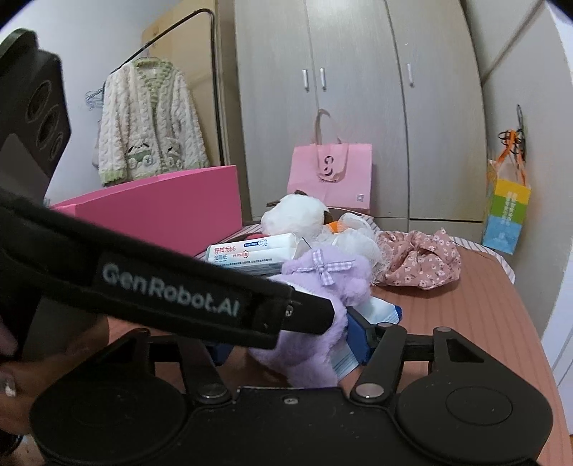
> Find the purple plush. Give the pixel, then the depth in inches.
(322, 280), 5.6 inches
> Compute the depth of the surface at (269, 38) in camera coordinates. Answer in a sentence.
The range from the camera to the surface at (269, 38) is 35.2 inches.
